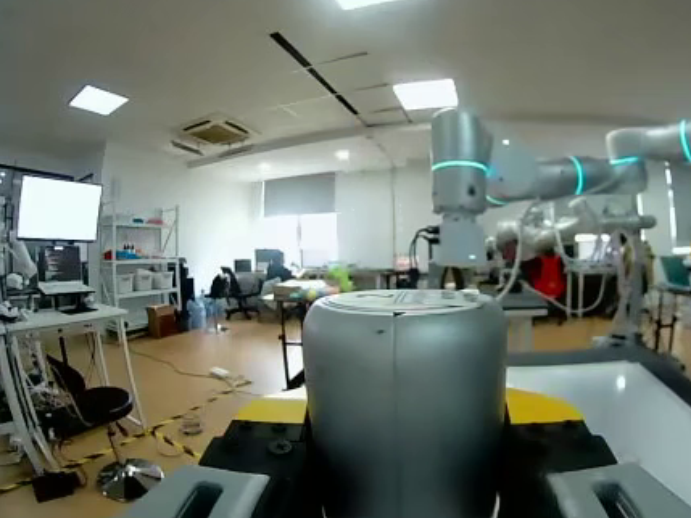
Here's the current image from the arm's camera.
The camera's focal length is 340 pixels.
range to pixel (292,124): 3.96 m
3D distance between pixel (504,98) and pixel (147,327): 5.17 m
line length pixel (292,124) to pixel (313,92): 0.92 m
range pixel (261,127) to pixel (543,45): 3.29 m
